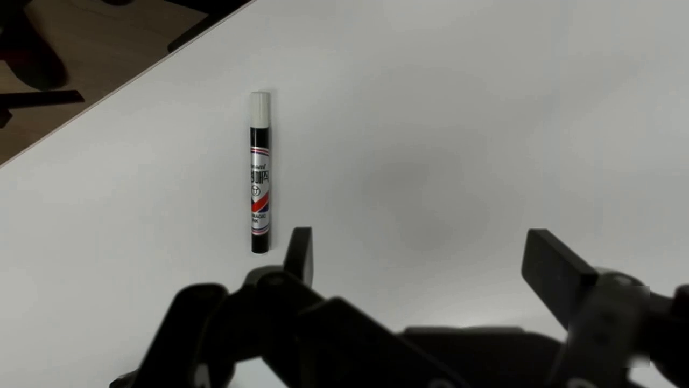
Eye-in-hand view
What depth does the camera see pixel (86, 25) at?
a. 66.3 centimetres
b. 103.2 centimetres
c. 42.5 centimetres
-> b. 103.2 centimetres
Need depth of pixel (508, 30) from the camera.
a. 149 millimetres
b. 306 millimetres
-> b. 306 millimetres
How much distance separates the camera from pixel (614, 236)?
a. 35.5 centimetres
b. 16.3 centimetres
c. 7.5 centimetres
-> a. 35.5 centimetres
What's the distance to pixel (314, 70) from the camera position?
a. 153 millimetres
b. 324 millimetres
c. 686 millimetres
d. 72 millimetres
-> b. 324 millimetres
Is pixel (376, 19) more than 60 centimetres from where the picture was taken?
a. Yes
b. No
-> b. No
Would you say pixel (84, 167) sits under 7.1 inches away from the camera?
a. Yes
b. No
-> b. No
